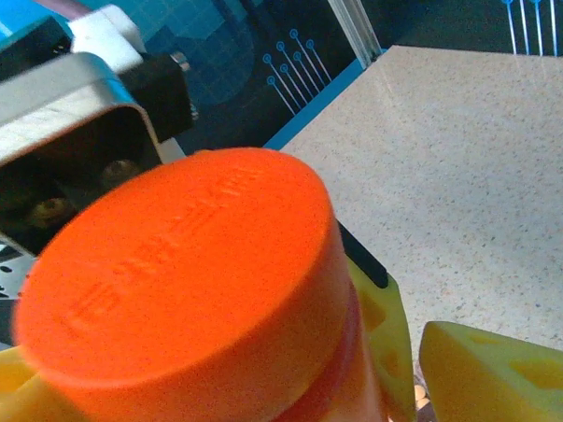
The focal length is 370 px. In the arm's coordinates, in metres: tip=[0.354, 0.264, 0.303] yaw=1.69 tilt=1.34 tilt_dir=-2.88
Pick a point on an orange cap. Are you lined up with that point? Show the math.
Orange cap: pixel (186, 303)
Where the gripper would land if lowered straight down: (271, 341)
Offset right in the picture ≈ 0.018 m, after correcting for the viewing angle (in raw pixels, the point is left of the landing spot)
Offset up in the picture ≈ -0.021 m, after correcting for the viewing angle (in raw pixels, the point is above the landing spot)
Picture right, in the arm's axes = (cos(yaw), sin(yaw)) = (cos(1.69), sin(1.69)) = (-0.119, 0.993)
Picture up, in the arm's axes = (-sin(yaw), cos(yaw)) = (-0.993, -0.119)
Move = offset right * picture right + offset up * picture up = 0.018 * (-0.119, 0.993) + (-0.021) * (-0.993, -0.119) = (0.019, 0.020) m
New position = tip + move = (0.354, 0.264) + (0.019, 0.020) = (0.373, 0.284) m
Length of the move = sqrt(0.019^2 + 0.020^2) = 0.028 m
Lined up (within 0.02 m)? 0.028 >= 0.02, so no
